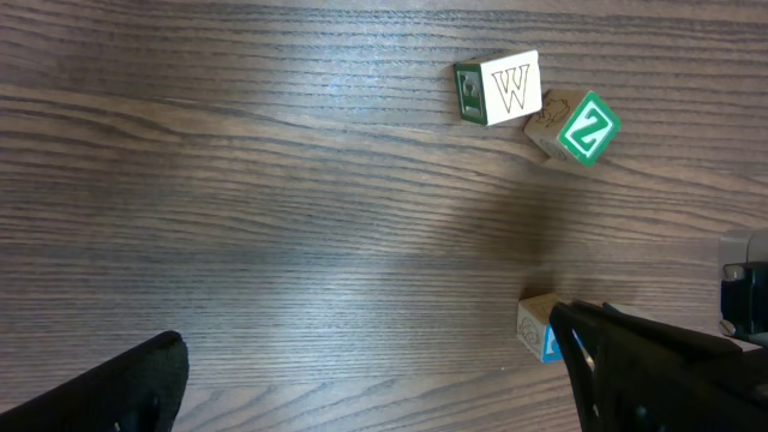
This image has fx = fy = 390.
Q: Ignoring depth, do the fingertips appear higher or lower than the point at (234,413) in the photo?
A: higher
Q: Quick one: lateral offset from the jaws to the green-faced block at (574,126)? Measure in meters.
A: right: 0.098 meters
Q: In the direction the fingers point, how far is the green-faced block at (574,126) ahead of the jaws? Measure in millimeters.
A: about 130 millimeters
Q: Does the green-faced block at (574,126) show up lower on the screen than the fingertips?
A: no
